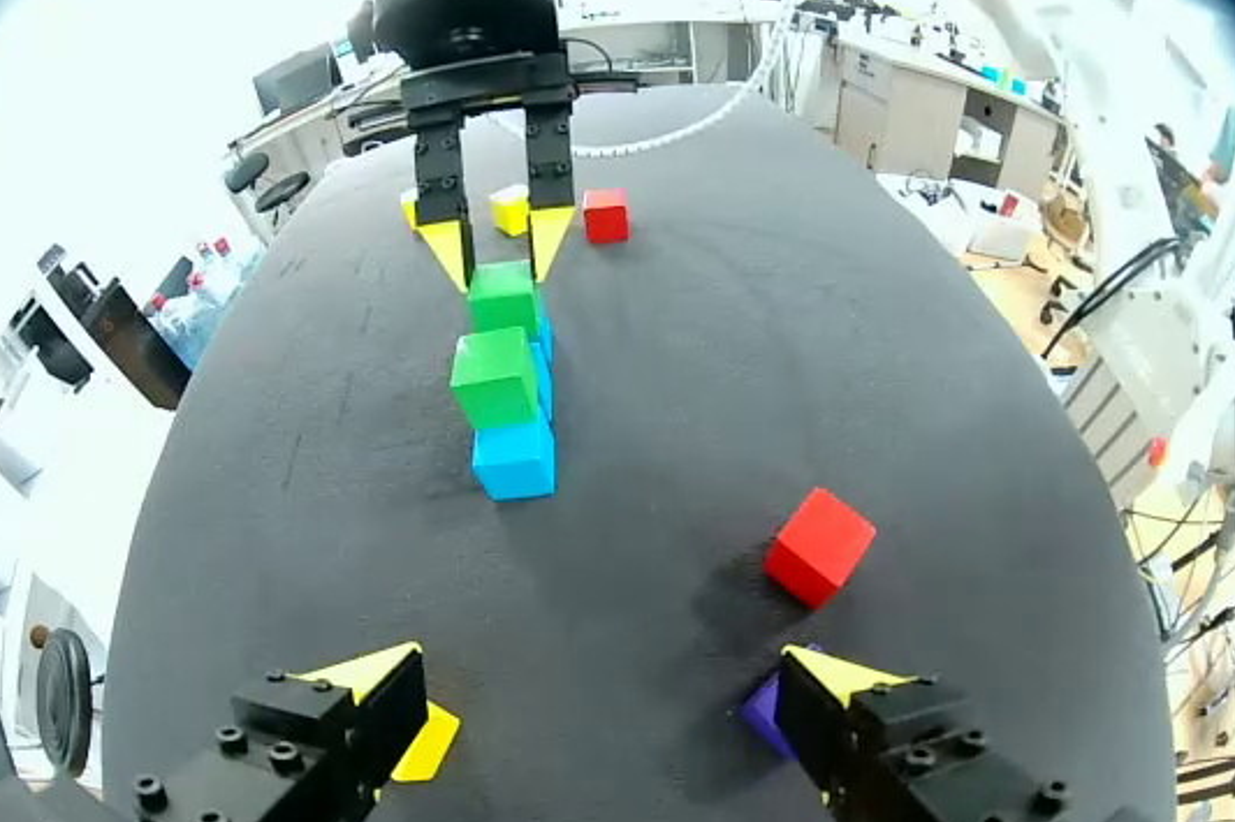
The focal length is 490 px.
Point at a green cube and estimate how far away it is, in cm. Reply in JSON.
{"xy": [492, 383], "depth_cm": 18.6}
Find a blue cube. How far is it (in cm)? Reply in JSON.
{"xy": [513, 454], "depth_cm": 20.0}
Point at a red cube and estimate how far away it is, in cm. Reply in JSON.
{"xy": [821, 545], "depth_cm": 16.3}
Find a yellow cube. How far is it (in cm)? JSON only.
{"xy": [513, 204], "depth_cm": 32.7}
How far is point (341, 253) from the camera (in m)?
0.395
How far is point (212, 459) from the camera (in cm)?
27.2
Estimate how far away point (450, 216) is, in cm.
18.9
